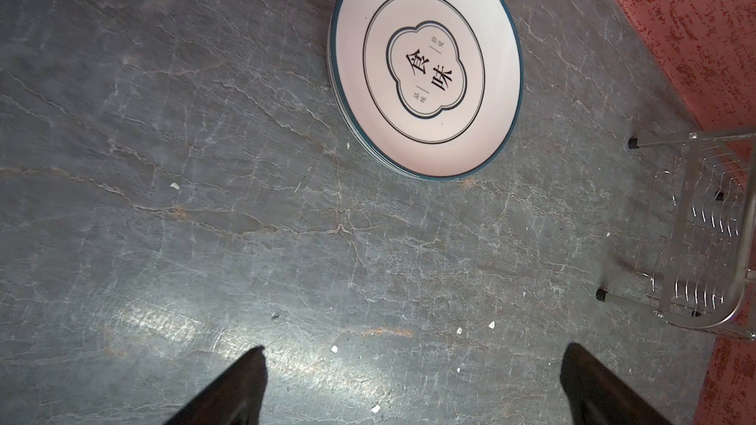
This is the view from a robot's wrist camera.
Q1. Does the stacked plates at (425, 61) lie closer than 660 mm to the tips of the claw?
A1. yes

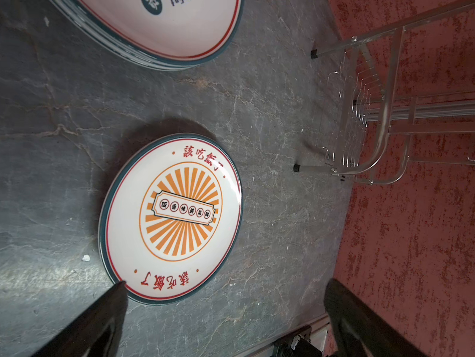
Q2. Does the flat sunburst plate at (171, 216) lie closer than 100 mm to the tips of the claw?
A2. no

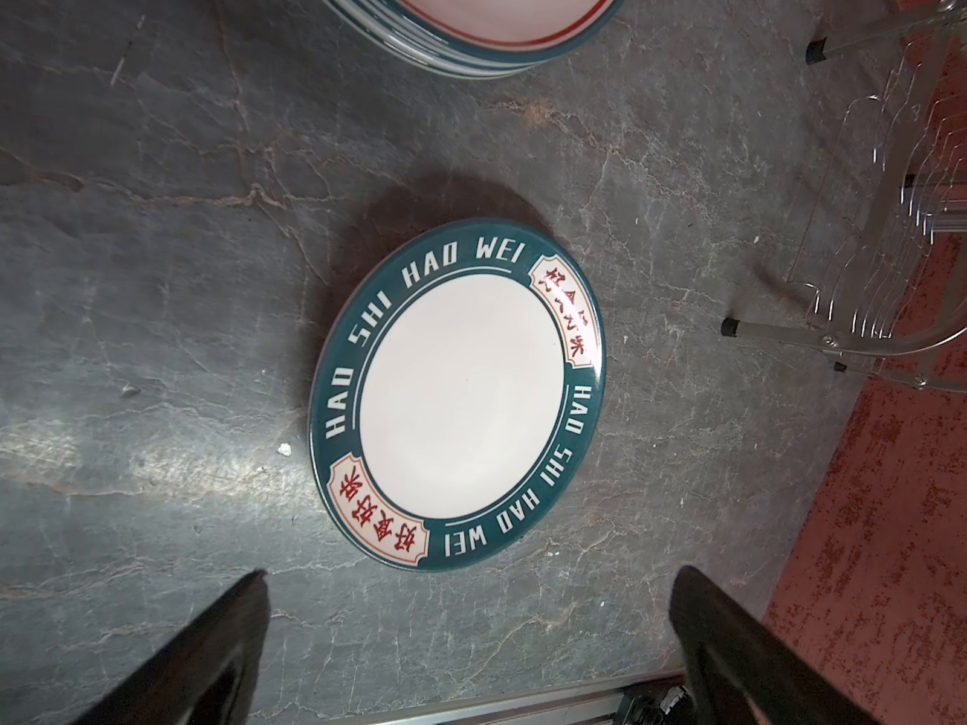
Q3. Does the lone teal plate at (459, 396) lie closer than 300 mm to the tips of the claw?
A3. yes

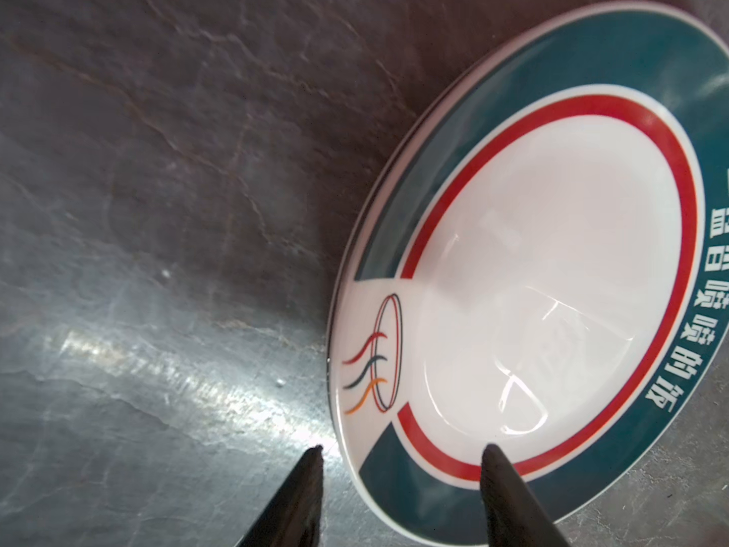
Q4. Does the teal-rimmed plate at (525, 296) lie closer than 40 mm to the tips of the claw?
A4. no

